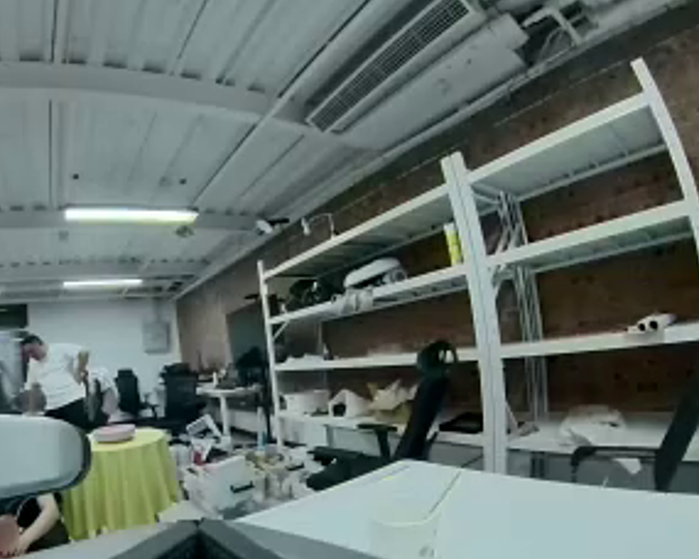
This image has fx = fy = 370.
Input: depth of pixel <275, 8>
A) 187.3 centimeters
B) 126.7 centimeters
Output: A
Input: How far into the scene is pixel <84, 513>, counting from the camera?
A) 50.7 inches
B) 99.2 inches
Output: A
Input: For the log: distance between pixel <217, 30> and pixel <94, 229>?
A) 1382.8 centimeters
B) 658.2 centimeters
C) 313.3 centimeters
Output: C
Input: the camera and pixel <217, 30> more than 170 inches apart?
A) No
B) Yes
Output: A
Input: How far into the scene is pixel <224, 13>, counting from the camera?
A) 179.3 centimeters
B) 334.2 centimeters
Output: A
